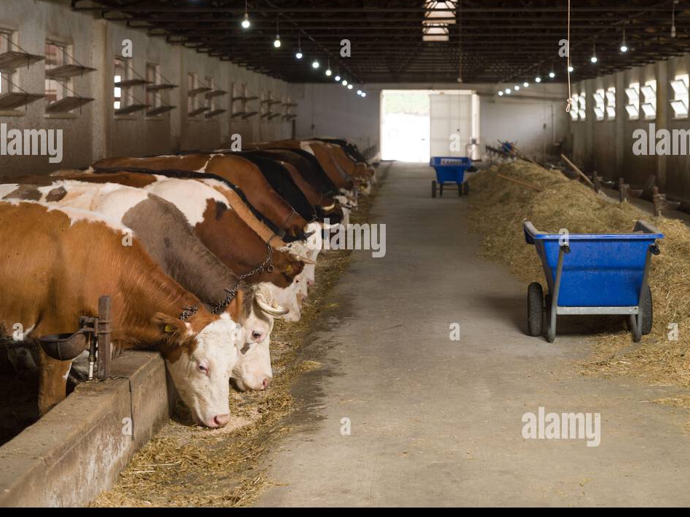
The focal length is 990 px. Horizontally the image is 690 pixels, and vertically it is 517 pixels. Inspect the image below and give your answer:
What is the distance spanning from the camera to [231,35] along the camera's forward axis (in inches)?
918

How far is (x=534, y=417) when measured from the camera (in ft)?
20.9

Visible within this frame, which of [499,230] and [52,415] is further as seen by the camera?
[499,230]

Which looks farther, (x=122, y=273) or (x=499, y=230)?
(x=499, y=230)

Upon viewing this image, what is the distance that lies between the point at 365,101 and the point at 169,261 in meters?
44.4

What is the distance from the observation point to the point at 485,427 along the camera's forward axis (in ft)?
20.2

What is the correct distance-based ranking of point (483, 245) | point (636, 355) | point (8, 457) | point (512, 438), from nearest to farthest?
point (8, 457)
point (512, 438)
point (636, 355)
point (483, 245)

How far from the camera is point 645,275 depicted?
326 inches

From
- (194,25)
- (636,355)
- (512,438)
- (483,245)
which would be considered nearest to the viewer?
(512,438)

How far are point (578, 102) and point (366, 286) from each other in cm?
3602

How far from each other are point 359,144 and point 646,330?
42.6 metres

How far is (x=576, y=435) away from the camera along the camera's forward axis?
236 inches

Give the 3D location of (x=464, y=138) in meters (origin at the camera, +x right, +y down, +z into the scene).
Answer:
(6.69, -6.71, 55.28)

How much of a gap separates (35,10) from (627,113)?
84.0ft

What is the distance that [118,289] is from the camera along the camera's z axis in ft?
20.1

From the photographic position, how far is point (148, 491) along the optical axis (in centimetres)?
517

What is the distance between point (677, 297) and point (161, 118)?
50.4 ft

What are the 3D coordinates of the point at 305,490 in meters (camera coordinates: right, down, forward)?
(-0.20, 1.18, 5.01)

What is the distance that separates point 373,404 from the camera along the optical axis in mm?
6744

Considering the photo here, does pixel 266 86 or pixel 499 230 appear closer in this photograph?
pixel 499 230

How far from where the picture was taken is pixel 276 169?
13.9m

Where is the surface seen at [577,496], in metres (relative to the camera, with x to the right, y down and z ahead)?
(1.16, 1.18, 4.90)

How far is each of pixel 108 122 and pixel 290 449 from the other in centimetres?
1331
